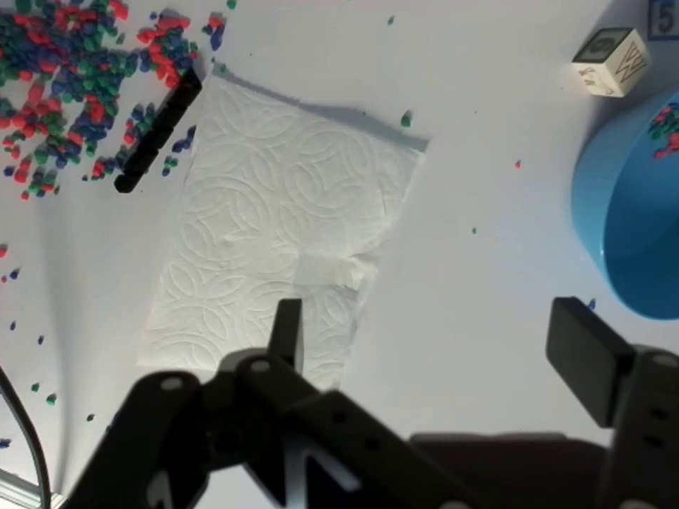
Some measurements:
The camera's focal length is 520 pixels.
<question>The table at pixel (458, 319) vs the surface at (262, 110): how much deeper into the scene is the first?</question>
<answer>~10.4 centimeters</answer>
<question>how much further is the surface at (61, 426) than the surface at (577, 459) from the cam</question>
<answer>~24.1 centimeters</answer>
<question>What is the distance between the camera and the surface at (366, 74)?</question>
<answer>~31.7 centimeters</answer>
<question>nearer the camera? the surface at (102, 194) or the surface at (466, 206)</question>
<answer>the surface at (102, 194)</answer>
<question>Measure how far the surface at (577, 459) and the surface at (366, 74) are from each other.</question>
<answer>~27.1 centimeters</answer>
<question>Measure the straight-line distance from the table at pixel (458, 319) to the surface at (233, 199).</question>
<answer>~20.1 centimeters</answer>
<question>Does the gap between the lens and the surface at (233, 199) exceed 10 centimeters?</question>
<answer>yes</answer>
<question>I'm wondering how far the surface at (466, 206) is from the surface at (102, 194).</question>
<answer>~23.9 centimeters</answer>
